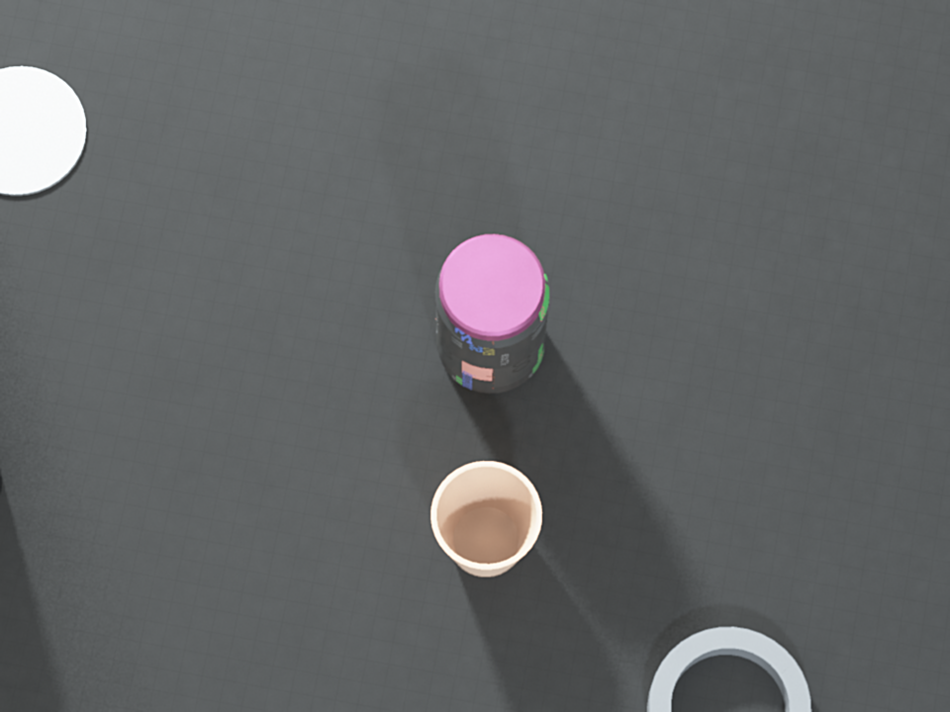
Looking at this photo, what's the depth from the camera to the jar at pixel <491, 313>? Roughly 1.86 m.
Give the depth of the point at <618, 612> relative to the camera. Roughly 1.94 m.
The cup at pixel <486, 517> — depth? Roughly 1.96 m.
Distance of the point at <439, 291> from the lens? Roughly 1.86 m.
